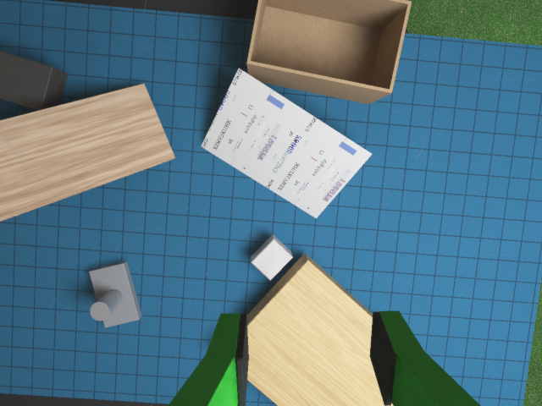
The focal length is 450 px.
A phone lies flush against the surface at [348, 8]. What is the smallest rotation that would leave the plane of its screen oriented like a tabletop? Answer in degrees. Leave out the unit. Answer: 90
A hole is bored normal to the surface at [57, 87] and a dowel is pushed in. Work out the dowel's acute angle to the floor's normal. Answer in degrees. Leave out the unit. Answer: 90
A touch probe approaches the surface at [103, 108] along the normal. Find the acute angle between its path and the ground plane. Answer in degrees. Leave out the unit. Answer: 59
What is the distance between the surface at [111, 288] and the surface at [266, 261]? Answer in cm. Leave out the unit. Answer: 17
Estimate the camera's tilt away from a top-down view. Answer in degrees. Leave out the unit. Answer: 6
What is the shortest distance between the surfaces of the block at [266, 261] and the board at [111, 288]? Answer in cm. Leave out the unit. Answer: 13
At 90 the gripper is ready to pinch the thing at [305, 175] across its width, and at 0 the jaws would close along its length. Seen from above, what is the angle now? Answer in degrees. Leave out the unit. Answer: 33
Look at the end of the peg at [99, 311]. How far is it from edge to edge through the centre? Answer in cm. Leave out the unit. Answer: 2
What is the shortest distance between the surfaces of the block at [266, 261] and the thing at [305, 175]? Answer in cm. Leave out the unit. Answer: 4
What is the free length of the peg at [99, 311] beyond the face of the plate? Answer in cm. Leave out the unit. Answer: 4
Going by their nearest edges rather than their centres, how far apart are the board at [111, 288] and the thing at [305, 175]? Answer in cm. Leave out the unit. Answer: 15
